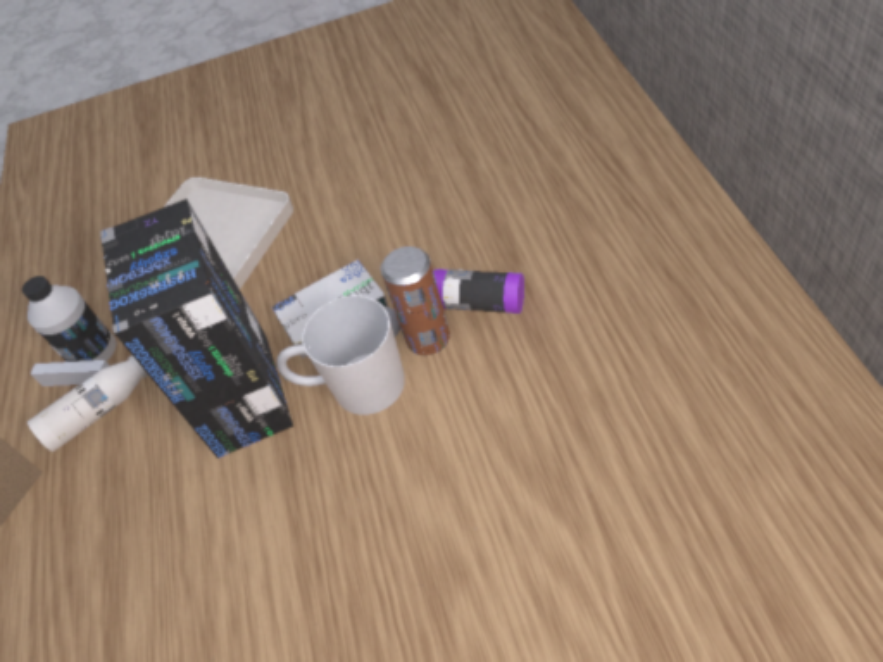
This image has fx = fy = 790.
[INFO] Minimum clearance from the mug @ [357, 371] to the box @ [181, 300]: 1.0 cm
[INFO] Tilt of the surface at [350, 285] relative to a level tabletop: 0°
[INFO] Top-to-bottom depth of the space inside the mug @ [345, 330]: 9.7 cm
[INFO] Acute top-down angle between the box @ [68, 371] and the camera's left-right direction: 3°
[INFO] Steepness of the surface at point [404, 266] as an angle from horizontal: 0°
